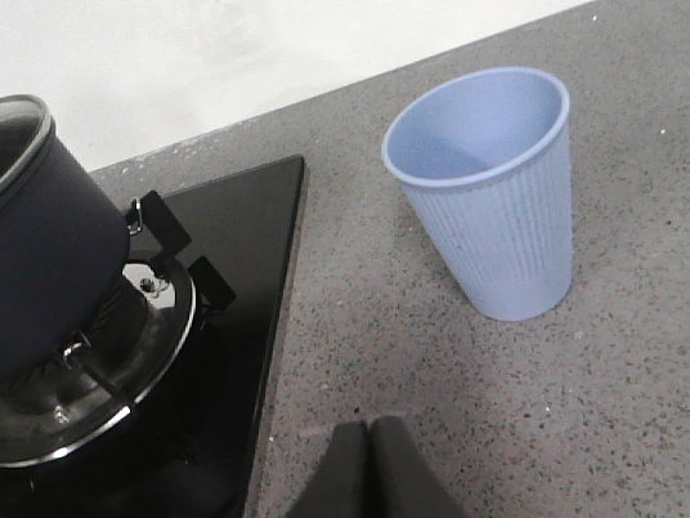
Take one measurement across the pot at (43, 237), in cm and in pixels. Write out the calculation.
Actual size ≈ 14.1 cm
Edges: (44, 103), (44, 358)
Apparent size = 358 - 103 = 255 px
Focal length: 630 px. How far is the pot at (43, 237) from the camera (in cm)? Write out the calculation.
Depth = focal length · actual size / apparent size = 630 · 14.1 / 255 = 34.8 cm
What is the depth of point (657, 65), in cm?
43.2
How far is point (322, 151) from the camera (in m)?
0.518
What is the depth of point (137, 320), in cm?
41.5
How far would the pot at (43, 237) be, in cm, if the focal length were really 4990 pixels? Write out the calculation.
Depth = focal length · actual size / apparent size = 4990 · 14.1 / 255 = 275.9 cm
